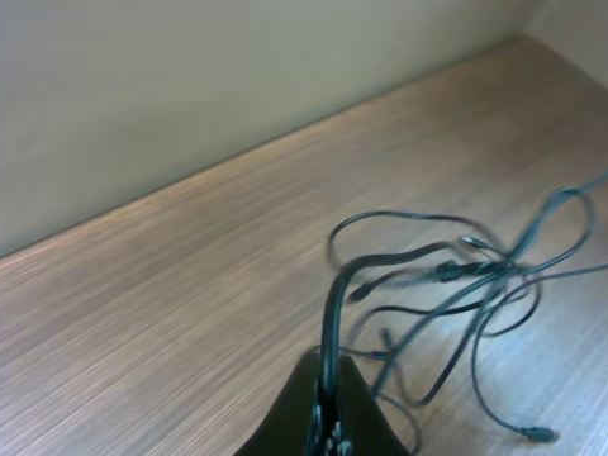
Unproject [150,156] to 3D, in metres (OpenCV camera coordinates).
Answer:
(-0.171, -0.080, 0.471)

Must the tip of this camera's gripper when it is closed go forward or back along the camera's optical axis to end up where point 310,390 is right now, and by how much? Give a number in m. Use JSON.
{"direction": "back", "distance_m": 0.021}

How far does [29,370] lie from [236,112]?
338mm

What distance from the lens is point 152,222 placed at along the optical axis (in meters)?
0.477

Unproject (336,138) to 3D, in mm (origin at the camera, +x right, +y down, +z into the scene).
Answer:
(48, -131, 604)

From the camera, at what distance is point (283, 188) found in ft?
1.755

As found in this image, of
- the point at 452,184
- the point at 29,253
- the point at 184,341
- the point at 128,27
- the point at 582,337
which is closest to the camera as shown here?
the point at 128,27

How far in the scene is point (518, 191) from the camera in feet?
1.989

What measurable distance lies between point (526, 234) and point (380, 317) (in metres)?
0.268

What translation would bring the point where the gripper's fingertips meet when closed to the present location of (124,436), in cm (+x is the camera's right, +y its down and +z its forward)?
(-15.7, 14.3, 26.1)

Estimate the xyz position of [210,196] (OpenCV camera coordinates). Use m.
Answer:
(-0.112, -0.038, 0.509)

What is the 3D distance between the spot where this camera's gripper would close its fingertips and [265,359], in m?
0.332

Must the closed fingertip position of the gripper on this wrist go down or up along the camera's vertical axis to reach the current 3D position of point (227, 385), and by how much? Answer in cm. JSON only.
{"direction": "down", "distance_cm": 11.4}

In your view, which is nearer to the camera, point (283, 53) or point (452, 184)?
point (283, 53)

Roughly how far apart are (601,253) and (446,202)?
0.785 ft

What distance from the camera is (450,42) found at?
0.721 metres

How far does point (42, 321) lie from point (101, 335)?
56 millimetres

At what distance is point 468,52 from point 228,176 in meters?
0.577

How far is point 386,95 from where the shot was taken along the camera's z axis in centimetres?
68.5

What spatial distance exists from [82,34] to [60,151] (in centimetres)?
11.5

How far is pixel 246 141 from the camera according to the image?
56.2 centimetres

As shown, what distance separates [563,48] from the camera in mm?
883

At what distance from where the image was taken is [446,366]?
1.417 feet

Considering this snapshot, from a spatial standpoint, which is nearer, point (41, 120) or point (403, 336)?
point (41, 120)

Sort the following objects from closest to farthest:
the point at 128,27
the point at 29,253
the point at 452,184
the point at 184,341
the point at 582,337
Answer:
the point at 128,27, the point at 184,341, the point at 29,253, the point at 582,337, the point at 452,184

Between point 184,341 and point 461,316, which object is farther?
point 461,316

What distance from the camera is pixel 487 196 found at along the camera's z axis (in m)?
0.589
